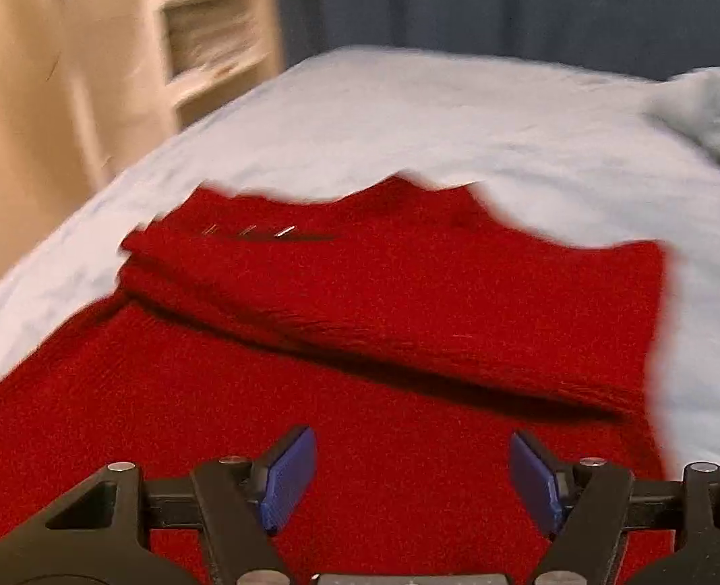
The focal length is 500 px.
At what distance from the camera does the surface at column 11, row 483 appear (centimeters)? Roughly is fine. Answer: Looking through the camera, the surface at column 11, row 483 is about 27 centimeters away.
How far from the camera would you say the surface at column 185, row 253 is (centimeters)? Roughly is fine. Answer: The camera is separated from the surface at column 185, row 253 by 42 centimeters.
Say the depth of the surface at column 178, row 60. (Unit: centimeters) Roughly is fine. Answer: In this image, the depth of the surface at column 178, row 60 is roughly 105 centimeters.
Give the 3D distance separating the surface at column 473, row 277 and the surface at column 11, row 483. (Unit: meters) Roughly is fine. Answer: Taking depth into account, the surface at column 473, row 277 and the surface at column 11, row 483 are 0.38 meters apart.
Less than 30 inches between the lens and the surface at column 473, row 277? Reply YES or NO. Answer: YES.
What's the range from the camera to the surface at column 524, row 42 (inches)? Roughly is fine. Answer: The camera sees the surface at column 524, row 42 at a depth of 47 inches.
